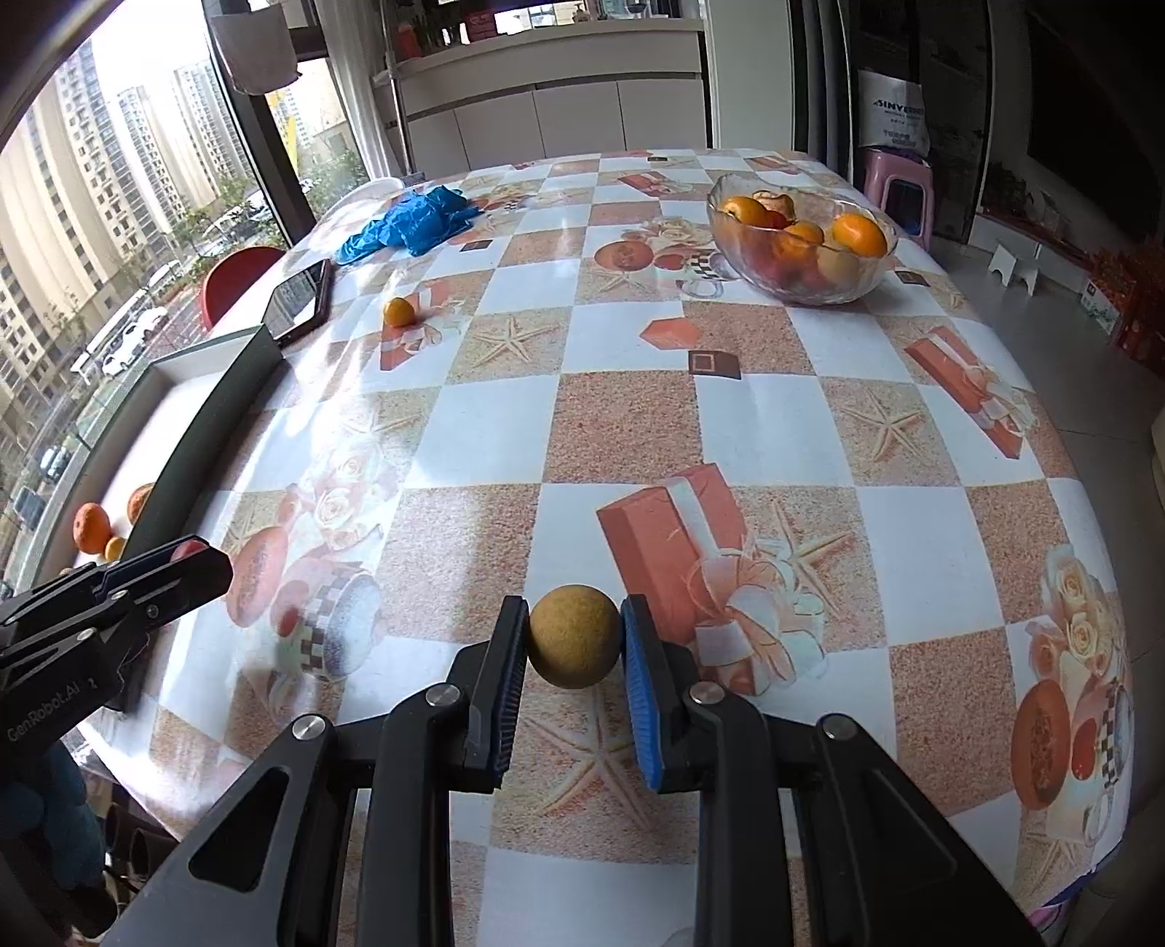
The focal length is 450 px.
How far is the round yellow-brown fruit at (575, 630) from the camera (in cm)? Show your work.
Real size ≈ 2.7 cm
Opposite edges: (575, 584), (575, 689)
Size in pixels = 689 - 584 = 105 px
Depth = focal length × real size / size in pixels = 450 × 2.7 / 105 = 11.6 cm
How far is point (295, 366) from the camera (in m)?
0.28
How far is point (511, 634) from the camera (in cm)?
10.1
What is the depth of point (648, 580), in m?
0.15
